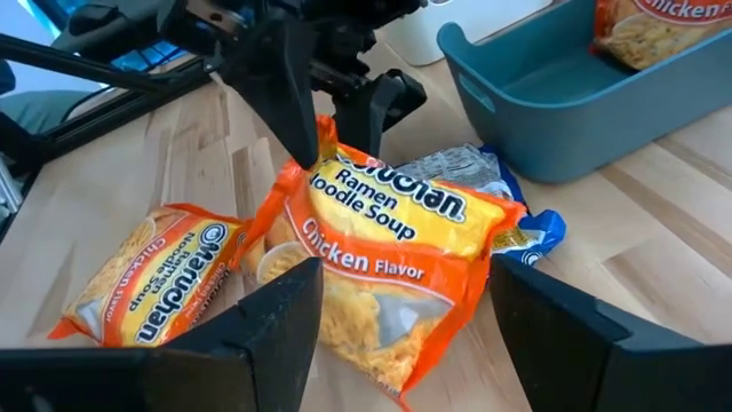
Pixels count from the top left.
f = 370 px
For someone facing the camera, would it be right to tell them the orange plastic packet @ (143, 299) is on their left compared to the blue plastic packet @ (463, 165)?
No.
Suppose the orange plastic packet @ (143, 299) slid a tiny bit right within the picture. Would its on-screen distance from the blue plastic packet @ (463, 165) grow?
No.
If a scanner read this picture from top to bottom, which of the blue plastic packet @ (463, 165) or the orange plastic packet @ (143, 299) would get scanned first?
The blue plastic packet.
